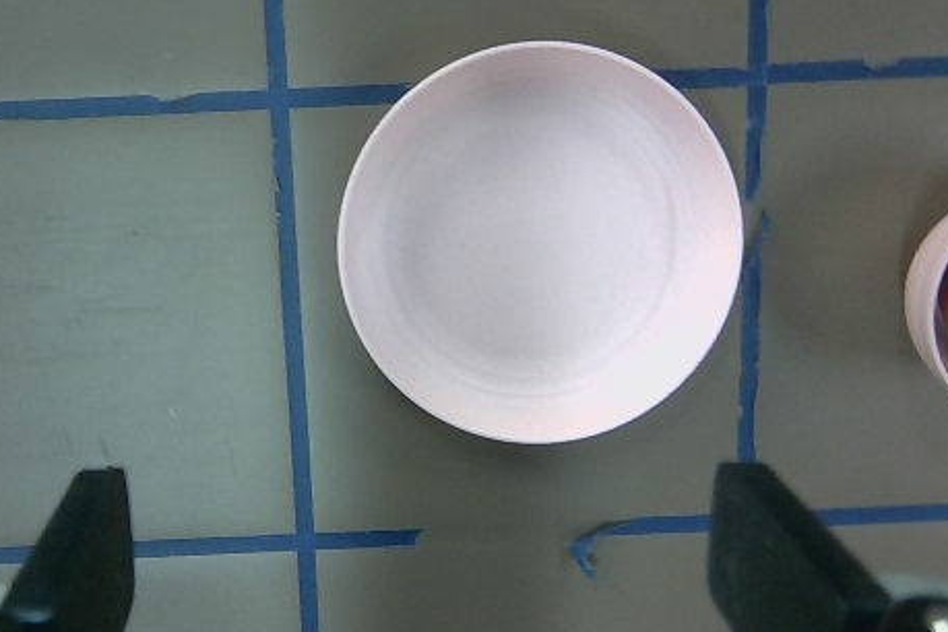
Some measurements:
Across, is the plate bigger than 10 cm? (yes/no)
=> Yes
Find the distance between the plate and the camera. (in cm)
=> Close to 48.6 cm.
